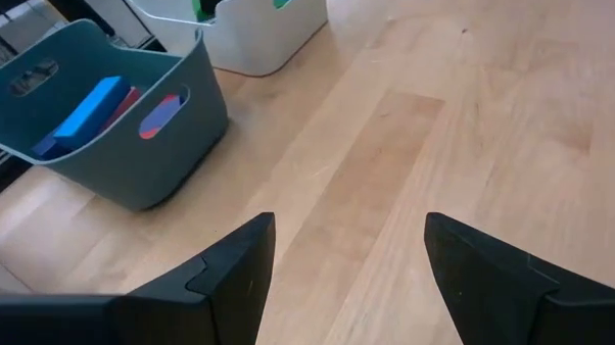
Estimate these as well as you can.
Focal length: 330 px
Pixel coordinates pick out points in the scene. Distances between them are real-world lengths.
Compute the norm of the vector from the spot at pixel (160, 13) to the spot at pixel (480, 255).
Approximately 17.3 in.

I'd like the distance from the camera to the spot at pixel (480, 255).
I'd say 2.8 in.

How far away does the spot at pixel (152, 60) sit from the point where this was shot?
12.3 in or so.

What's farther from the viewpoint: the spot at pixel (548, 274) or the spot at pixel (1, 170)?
The spot at pixel (1, 170).

